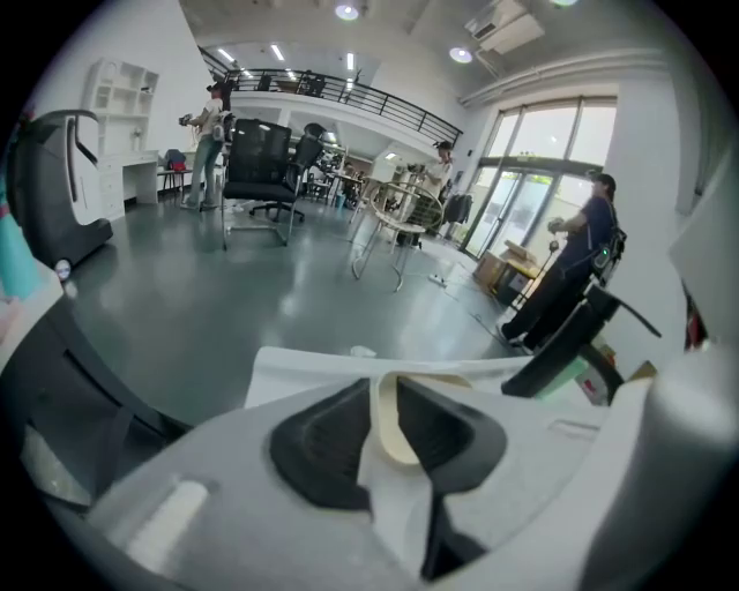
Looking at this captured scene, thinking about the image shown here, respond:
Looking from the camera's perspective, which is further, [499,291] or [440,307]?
[499,291]

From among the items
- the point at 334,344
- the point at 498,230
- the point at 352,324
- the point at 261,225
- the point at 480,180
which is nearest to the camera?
the point at 334,344

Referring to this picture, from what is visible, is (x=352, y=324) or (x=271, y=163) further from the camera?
(x=271, y=163)

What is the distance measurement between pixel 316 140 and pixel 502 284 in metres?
2.88

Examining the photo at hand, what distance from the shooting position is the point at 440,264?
2.37 m

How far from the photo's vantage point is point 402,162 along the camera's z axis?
5.76m

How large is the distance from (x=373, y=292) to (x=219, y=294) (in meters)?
0.93

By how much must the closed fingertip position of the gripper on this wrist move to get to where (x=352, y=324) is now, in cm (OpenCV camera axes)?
(-12.8, 11.5, 78.5)

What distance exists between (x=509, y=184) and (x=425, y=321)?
4053 mm

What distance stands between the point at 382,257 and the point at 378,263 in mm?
194

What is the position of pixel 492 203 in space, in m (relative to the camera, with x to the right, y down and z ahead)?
(2.704, -2.074, 3.351)

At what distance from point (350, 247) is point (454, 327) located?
1.24 metres

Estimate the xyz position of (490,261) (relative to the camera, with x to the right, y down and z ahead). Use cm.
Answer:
(176.5, -48.6, 239.8)

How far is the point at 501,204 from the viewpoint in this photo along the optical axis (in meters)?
3.11

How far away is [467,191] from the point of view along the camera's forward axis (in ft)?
13.13

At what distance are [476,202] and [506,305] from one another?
3.12 meters

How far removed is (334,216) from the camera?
270.7 centimetres

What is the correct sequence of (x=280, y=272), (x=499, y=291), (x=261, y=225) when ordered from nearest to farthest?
(x=280, y=272) < (x=261, y=225) < (x=499, y=291)

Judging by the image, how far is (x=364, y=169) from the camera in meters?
6.52

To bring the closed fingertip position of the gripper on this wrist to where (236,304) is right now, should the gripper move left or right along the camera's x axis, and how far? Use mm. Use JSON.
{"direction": "left", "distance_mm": 694}

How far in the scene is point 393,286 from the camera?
1378 mm

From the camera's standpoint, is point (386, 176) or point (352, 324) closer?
point (352, 324)

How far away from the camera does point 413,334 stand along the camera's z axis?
989 millimetres

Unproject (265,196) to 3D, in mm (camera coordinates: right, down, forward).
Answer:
(-707, -614, 921)

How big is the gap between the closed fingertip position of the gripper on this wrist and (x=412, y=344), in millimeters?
860

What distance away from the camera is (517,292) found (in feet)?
6.51

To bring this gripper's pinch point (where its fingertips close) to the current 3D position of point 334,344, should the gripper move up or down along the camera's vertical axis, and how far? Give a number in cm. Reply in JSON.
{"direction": "down", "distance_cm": 18.1}
